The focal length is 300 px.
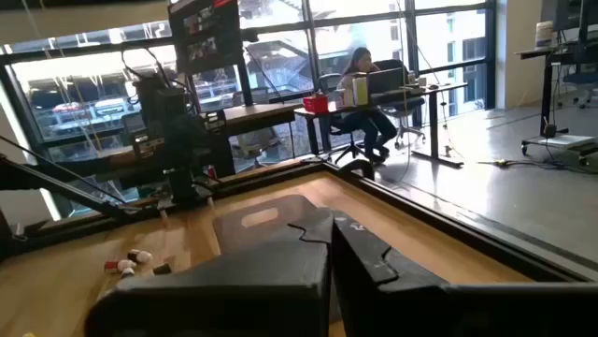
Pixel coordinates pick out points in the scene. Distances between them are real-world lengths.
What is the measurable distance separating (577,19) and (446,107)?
2051 millimetres

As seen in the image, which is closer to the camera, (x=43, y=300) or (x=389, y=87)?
(x=43, y=300)

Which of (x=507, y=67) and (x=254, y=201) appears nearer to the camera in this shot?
(x=254, y=201)

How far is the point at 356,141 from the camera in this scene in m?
3.612

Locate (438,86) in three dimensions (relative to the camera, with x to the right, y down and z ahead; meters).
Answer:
(1.308, -0.799, 2.933)

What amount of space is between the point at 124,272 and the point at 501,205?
2.352 metres

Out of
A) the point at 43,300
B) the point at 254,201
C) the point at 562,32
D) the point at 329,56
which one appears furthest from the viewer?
the point at 329,56

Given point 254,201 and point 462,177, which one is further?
point 462,177

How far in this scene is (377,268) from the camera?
0.064 m

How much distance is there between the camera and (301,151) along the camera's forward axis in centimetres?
343.8

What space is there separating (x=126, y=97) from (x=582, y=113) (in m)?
5.075

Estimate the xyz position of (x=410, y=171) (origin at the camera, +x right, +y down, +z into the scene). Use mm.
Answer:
(1067, 31, 3034)

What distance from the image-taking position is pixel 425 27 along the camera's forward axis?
13.353 feet

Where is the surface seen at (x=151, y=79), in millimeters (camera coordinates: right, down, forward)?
(-295, -173, 581)

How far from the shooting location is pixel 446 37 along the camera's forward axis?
13.805 feet

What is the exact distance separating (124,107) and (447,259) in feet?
11.357

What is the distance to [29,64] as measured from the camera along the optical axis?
9.079ft

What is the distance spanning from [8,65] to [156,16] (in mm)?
1354

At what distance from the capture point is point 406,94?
9.018 ft

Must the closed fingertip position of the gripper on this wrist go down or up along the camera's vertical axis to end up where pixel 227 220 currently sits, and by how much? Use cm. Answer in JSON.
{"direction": "down", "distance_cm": 5.7}

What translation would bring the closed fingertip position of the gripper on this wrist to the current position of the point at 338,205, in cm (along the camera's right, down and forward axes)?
(5.7, 5.4, 49.1)

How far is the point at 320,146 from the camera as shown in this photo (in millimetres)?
3504

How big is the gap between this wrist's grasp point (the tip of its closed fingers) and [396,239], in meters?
0.379

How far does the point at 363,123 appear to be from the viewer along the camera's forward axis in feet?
10.487

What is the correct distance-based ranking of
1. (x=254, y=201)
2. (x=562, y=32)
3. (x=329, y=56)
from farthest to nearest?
(x=329, y=56), (x=562, y=32), (x=254, y=201)

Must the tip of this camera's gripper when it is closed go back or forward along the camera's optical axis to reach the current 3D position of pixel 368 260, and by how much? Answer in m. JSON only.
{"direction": "back", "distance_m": 0.042}

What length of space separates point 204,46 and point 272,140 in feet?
6.998
